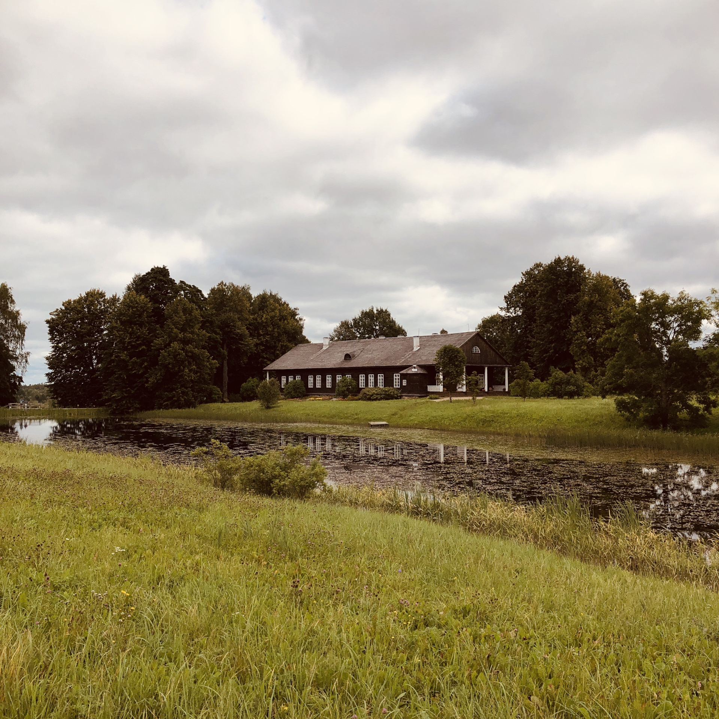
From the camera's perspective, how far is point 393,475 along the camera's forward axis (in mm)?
15617

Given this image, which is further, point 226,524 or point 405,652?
point 226,524

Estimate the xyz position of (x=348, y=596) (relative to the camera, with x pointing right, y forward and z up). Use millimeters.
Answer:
(-86, 3928, -1902)

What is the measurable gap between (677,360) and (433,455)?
40.4 feet

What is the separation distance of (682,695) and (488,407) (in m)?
28.0

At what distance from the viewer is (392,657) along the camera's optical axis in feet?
9.84

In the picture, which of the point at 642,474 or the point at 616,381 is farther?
the point at 616,381

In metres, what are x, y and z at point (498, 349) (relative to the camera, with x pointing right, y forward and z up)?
(17.10, 60.12, 1.17)

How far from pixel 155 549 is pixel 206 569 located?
3.38ft

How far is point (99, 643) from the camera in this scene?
9.42 feet

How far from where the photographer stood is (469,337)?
44094 millimetres

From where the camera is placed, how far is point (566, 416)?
1027 inches

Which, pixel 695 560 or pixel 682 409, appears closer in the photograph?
pixel 695 560

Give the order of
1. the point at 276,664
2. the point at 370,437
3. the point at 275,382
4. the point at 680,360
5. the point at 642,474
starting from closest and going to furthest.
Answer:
the point at 276,664, the point at 642,474, the point at 680,360, the point at 370,437, the point at 275,382

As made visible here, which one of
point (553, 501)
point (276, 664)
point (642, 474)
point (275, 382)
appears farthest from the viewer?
point (275, 382)

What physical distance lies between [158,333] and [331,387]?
17.5 m

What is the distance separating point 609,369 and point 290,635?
80.4ft

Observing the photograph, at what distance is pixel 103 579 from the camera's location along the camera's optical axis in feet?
12.8

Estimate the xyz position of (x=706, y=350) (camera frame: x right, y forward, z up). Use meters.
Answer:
(15.14, 21.34, 0.40)

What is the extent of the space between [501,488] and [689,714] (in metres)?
11.5

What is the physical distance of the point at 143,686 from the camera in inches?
100

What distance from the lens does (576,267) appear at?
48.2 meters

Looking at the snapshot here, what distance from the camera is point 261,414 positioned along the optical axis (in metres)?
37.4
